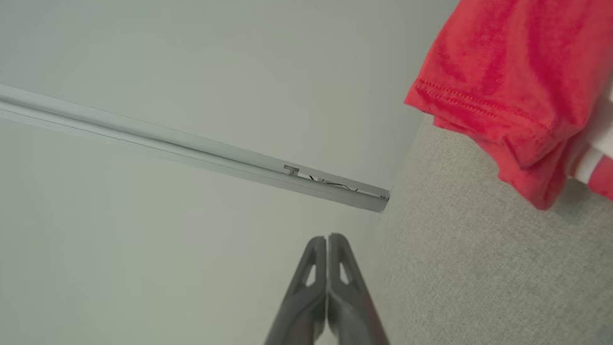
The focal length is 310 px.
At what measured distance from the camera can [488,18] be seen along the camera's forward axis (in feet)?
0.61

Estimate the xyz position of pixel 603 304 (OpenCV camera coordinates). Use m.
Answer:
(0.131, 0.057, 0.121)

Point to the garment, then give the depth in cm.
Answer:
(523, 57), 15.4 cm

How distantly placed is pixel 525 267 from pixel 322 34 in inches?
23.12

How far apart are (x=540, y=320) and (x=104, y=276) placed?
96.8 centimetres

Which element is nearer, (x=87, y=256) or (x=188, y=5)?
(x=188, y=5)

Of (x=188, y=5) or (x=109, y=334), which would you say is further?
(x=109, y=334)

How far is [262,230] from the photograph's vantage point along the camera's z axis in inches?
30.37

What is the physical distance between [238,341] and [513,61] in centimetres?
95.3

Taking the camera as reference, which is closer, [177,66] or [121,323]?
[177,66]

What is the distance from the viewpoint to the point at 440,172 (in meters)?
0.30

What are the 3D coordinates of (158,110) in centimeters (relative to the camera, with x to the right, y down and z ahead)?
(-31.8, -13.1, 70.3)

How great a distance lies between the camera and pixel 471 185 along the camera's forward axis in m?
0.24

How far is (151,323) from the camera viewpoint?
2.816 feet

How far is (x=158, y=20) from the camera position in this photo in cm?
65.4

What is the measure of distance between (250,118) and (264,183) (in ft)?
0.49

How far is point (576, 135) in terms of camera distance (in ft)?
0.47

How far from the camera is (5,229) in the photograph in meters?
0.78
